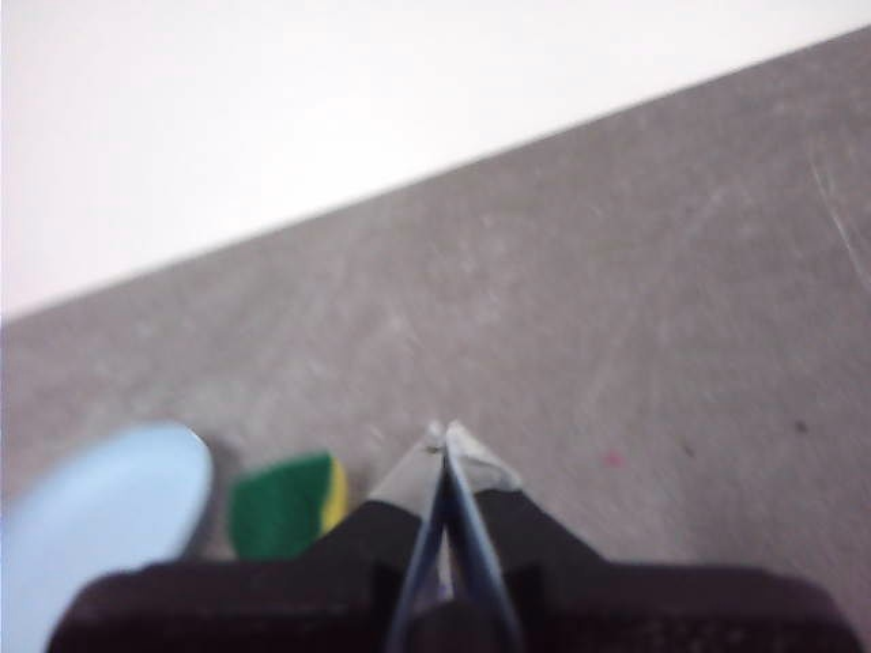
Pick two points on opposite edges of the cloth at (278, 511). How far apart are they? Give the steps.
True size ≈ 7.4 cm
Opposite edges: (227, 530), (348, 487)
Size in pixels = √((348 - 227)² + (530 - 487)²) = 128 px
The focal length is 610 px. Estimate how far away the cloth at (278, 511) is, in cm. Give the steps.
Distance from the camera = focal length · true size / size in pixels = 610 · 7.4 / 128 = 35.3 cm
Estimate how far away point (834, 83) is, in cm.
57.8
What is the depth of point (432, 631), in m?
0.08
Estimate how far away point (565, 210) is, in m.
0.57
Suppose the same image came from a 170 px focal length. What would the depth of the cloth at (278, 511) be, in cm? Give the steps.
Distance from the camera = focal length · true size / size in pixels = 170 · 7.4 / 128 = 9.8 cm
